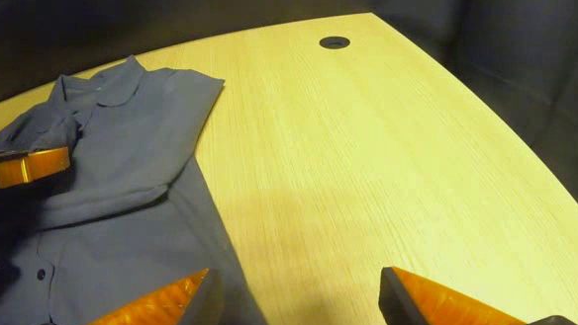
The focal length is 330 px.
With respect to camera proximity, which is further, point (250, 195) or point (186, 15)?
point (186, 15)

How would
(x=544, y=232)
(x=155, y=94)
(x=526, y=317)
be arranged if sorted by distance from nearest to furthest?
(x=526, y=317), (x=544, y=232), (x=155, y=94)

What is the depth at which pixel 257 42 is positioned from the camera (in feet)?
1.79

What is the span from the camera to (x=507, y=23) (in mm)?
454

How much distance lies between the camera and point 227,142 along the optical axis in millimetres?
360

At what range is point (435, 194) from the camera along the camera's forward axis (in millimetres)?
282

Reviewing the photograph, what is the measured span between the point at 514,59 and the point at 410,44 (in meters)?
0.24

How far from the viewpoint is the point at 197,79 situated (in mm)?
430

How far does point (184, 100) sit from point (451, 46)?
601mm

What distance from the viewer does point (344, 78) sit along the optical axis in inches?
17.12

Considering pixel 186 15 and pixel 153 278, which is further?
pixel 186 15

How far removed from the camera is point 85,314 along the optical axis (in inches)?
8.14

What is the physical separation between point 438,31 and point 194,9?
1.738ft

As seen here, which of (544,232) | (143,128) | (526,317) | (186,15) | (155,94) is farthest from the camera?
(186,15)

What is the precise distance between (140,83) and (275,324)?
1.489ft

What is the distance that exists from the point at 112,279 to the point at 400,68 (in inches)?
18.84

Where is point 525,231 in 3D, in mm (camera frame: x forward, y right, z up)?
(235, 223, -79)

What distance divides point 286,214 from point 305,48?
35.6cm

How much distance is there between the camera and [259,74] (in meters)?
0.46

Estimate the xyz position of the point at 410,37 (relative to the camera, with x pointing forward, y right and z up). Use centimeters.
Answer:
(63.7, 27.9, 32.2)

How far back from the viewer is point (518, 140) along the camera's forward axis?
313 mm

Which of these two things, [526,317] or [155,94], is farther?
[155,94]

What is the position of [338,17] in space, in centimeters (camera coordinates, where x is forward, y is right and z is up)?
(60.7, 10.7, 35.1)
